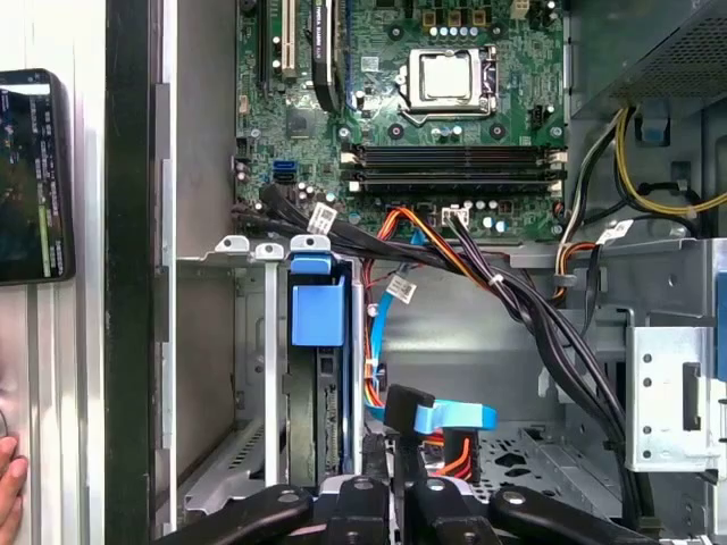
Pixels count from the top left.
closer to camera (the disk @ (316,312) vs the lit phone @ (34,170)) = the disk
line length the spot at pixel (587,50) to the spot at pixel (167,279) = 0.317 m
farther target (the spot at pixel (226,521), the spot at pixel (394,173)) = the spot at pixel (394,173)
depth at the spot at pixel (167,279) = 0.185 m
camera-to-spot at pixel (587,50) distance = 0.314 m
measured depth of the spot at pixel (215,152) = 0.291 m
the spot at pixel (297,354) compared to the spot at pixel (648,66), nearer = the spot at pixel (297,354)
